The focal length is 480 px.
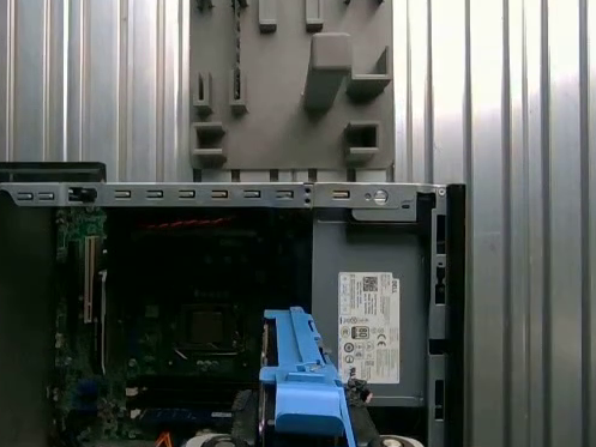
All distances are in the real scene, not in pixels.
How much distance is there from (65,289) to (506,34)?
20.43 inches

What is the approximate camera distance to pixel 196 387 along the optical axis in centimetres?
46.4

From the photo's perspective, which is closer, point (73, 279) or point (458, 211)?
point (458, 211)

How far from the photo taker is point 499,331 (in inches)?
19.28

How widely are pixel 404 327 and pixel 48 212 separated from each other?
1.158 feet

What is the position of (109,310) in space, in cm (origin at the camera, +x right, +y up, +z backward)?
(-16.3, -7.6, -40.2)

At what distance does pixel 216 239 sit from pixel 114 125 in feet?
0.53

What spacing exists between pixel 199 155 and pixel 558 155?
0.36m

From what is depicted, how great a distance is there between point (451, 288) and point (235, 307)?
22.3 centimetres

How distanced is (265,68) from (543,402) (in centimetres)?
43.9

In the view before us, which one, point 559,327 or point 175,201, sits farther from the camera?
point 559,327

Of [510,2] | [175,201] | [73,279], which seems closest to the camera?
[175,201]

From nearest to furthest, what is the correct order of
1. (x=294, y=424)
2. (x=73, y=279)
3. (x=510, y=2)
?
(x=294, y=424), (x=73, y=279), (x=510, y=2)

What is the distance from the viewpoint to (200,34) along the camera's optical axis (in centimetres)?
47.8

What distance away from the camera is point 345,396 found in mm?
149

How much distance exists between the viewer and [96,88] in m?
0.48

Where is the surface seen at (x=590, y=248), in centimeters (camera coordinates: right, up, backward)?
(29.5, -2.5, -49.2)

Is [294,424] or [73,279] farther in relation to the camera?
[73,279]

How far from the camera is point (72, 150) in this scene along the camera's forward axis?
48.0 cm

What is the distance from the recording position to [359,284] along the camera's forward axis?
333mm

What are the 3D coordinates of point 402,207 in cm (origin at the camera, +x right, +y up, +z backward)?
(6.9, 1.0, -32.1)

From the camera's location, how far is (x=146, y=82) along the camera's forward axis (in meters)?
0.48

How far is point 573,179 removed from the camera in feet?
1.62
